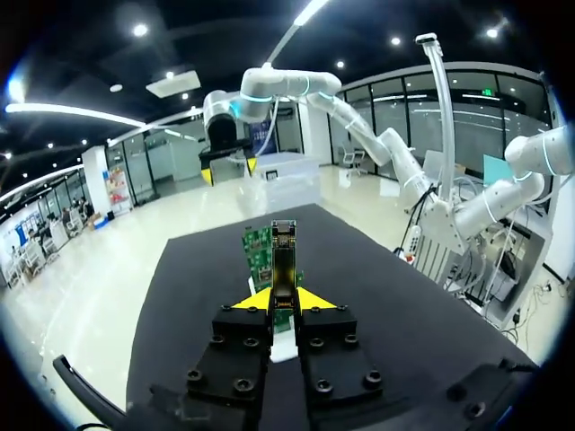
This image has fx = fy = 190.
If I'm looking through this camera, how far away is the surface at 278,123?
(1) 5.42 meters (2) 2.62 meters (3) 11.22 meters (4) 1.26 meters

(1)

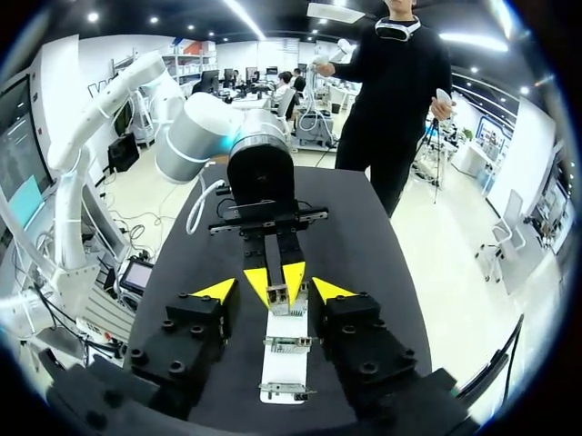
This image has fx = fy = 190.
If I'm looking through this camera, how far away is the surface at 301,121?
(1) 4.82 meters (2) 2.23 meters

(2)

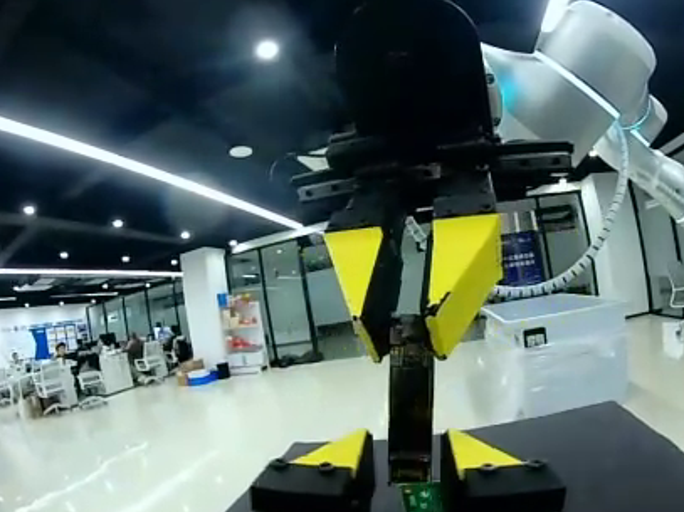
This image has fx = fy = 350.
If I'm looking through this camera, how far away is the surface at 289,155?
(1) 3.51 meters (2) 5.44 meters

(1)

